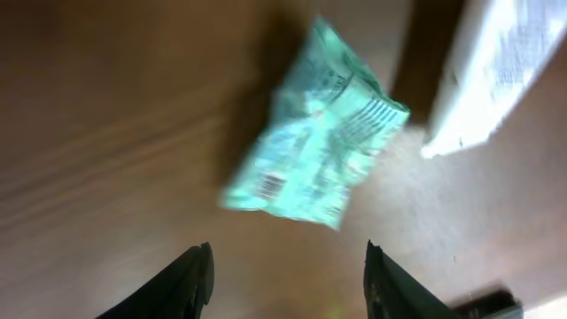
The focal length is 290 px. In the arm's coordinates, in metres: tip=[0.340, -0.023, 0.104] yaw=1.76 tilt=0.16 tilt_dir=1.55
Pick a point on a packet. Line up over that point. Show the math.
Packet: at (314, 154)
Going straight down, the gripper lands at: (260, 155)
Gap right in the image ≈ 0.034 m
Gap up in the image ≈ -0.002 m
Image right, in the arm's axes = (cos(yaw), sin(yaw)) = (cos(1.76), sin(1.76)) = (-0.188, 0.982)
Image up, in the arm's axes = (-sin(yaw), cos(yaw)) = (-0.982, -0.188)
Move = gap right × image right + gap up × image up = 0.034 × (-0.188, 0.982) + (-0.002) × (-0.982, -0.188) = (-0.004, 0.034) m
Goal = tip + move = (0.340, -0.023) + (-0.004, 0.034) = (0.336, 0.011) m
Length of the move = √((-0.004)² + 0.034²) = 0.034 m
Lined up already (within 0.02 m)? 0.034 ≥ 0.02, so no
